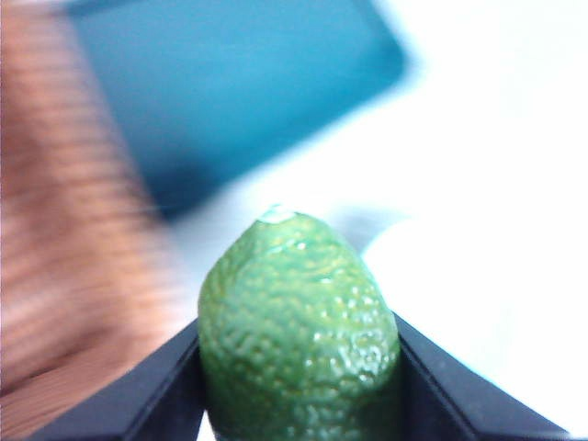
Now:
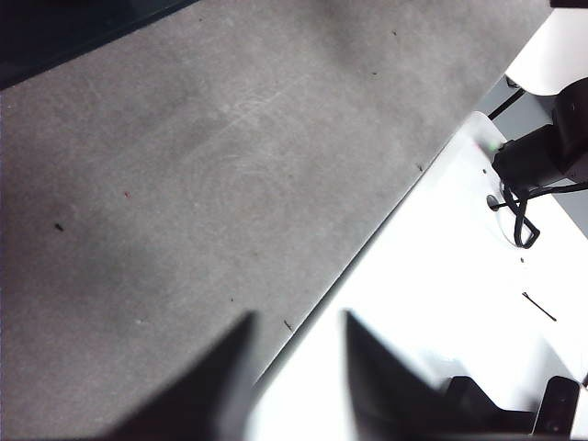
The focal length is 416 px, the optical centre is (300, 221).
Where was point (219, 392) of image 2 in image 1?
on the gripper
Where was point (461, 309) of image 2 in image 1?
out of view
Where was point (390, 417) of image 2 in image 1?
on the gripper
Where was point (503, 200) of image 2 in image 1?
out of view
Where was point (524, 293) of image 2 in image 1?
out of view
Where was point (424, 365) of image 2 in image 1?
out of view
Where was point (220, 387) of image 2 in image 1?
on the gripper
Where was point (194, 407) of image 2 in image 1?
on the gripper
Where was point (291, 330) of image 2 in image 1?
out of view
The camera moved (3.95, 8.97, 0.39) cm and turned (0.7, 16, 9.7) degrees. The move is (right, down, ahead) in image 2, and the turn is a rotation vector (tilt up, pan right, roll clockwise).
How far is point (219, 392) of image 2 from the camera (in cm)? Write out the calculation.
Same point in image 1: it moves with the camera, so can't triangulate
Depth ≈ 7.8 cm
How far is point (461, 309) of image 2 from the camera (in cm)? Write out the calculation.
Same point in image 1: out of view, so can't triangulate
Depth ≈ 38.6 cm
